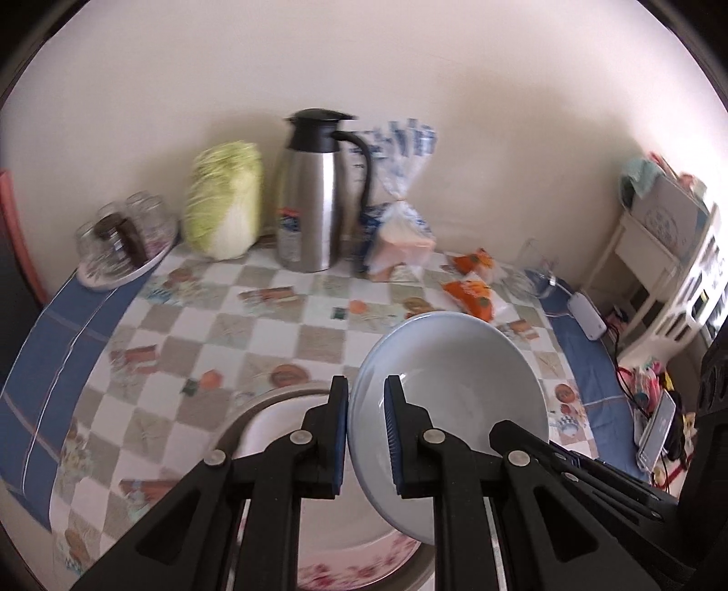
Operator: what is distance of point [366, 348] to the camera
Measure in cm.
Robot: Point [366, 348] sits about 39.4 cm away.
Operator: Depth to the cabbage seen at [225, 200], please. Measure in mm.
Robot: Estimated at 374 mm.
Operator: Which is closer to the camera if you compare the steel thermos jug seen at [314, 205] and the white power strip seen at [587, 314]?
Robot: That's the steel thermos jug.
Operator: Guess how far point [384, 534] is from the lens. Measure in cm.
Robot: 18.5 cm from the camera.
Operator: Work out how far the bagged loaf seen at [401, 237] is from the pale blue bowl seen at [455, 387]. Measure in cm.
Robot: roughly 31.7 cm
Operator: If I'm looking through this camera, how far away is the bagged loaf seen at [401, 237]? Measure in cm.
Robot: Depth: 43.0 cm.
